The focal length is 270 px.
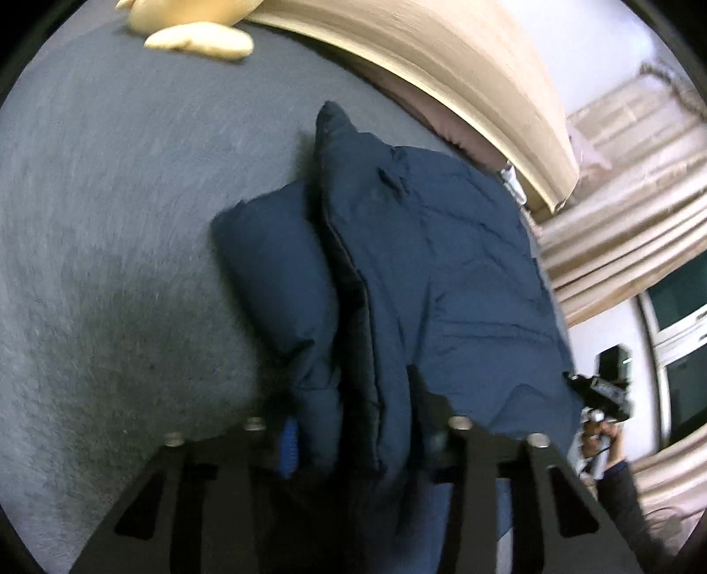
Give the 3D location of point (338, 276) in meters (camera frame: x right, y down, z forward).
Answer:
(-0.007, -0.010, 0.116)

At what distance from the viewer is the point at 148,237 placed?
0.094 m

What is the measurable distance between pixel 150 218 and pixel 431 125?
576 mm

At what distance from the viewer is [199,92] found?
137mm

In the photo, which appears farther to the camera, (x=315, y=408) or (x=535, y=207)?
(x=535, y=207)

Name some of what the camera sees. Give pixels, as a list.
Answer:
- beige headboard [464, 74]
- padded jacket [442, 274]
- grey bed cover [110, 220]
- yellow plush toy [199, 39]

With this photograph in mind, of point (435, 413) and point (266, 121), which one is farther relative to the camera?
point (266, 121)

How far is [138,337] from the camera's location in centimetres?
8.2

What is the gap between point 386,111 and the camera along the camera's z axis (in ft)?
1.187

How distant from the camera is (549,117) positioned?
1.269ft

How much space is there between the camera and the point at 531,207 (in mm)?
1318

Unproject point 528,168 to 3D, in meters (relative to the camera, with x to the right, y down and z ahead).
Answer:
(0.423, -0.320, 0.499)

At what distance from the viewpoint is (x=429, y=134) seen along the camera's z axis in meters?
0.470

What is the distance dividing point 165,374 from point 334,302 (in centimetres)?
7.8

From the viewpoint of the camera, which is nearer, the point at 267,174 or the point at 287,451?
the point at 287,451

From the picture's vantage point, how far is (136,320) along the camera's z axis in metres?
0.082

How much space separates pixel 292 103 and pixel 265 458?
0.273 meters

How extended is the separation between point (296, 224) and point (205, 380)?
80mm
